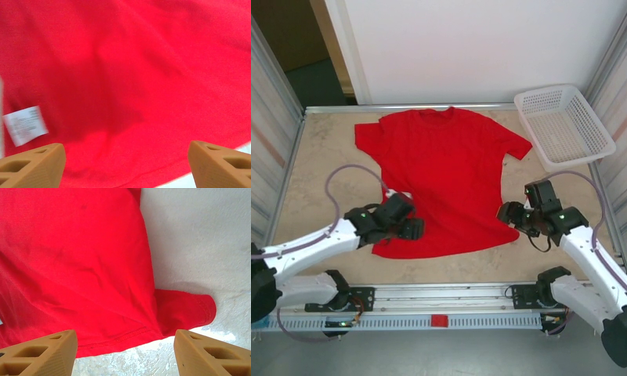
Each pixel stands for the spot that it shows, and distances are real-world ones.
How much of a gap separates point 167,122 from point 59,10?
168 millimetres

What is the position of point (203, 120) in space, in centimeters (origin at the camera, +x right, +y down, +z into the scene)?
(9.8, 3.3, 18.7)

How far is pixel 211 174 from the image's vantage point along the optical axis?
0.070 meters

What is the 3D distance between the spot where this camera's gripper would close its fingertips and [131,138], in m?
0.077

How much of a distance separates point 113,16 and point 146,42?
0.046m

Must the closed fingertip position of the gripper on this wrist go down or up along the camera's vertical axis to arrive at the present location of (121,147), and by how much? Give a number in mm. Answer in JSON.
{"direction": "down", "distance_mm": 26}

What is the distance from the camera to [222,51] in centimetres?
19.1

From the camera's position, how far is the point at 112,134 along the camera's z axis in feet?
0.543

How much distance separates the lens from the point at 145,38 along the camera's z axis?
0.562 ft

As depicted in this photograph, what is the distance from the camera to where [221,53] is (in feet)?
0.626

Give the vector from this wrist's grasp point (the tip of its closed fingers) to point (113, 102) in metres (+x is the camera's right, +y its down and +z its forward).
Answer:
(-0.012, -0.024, 0.072)

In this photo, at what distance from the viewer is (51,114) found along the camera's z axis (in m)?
0.156

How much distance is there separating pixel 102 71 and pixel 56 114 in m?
0.065

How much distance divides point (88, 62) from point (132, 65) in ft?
0.157

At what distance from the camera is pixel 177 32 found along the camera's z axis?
0.590 feet

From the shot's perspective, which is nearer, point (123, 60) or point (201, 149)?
point (201, 149)

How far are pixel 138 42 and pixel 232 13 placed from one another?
0.431ft

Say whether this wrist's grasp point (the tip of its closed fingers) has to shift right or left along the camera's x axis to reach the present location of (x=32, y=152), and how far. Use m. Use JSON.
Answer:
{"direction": "left", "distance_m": 0.048}

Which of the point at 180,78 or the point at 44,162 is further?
the point at 180,78

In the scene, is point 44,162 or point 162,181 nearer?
point 44,162

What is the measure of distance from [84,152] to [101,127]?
32 millimetres

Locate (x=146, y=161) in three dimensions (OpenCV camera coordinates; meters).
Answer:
(0.025, 0.077, 0.172)

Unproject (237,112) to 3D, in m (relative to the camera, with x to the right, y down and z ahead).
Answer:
(0.148, 0.026, 0.197)

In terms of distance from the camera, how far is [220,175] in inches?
2.52

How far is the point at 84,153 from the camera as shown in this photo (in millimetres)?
161
